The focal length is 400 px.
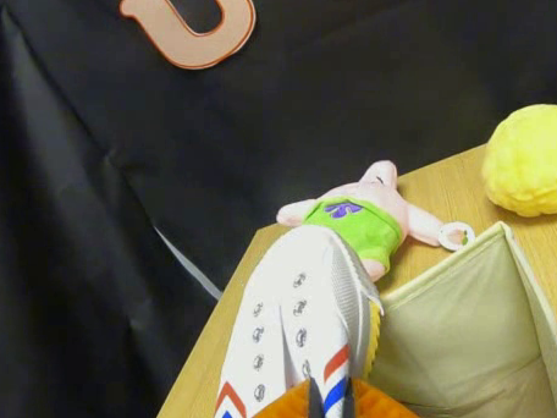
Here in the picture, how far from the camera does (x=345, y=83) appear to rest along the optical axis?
729 millimetres

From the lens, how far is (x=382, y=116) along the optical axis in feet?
2.444

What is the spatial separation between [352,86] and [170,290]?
0.702 metres

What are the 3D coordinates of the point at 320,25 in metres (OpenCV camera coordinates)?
(0.068, -0.394, 0.674)

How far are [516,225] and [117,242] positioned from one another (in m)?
0.824

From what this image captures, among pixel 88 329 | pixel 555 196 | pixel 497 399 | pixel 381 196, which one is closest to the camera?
pixel 497 399

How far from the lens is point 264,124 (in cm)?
82.9

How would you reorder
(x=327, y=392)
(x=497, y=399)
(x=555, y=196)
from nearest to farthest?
(x=327, y=392) → (x=497, y=399) → (x=555, y=196)

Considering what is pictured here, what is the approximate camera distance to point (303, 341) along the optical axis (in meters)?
0.154

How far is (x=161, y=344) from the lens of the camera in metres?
0.928

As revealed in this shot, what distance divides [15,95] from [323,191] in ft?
2.621

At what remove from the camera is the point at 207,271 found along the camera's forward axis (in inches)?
44.12

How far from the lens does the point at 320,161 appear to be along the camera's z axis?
0.842 m

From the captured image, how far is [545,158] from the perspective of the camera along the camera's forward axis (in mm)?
353

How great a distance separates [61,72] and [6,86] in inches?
5.98

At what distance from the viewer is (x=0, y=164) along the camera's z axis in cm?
73.7

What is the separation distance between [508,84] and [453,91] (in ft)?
0.359

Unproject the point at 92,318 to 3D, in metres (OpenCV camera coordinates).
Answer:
(-0.445, 0.287, 0.839)

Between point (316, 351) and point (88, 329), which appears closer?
point (316, 351)

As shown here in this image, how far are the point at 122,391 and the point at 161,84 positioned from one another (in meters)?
0.824

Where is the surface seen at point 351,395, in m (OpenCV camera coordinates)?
(0.023, 0.072, 0.121)

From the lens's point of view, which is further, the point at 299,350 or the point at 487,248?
the point at 487,248

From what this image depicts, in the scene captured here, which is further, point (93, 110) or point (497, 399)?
point (93, 110)
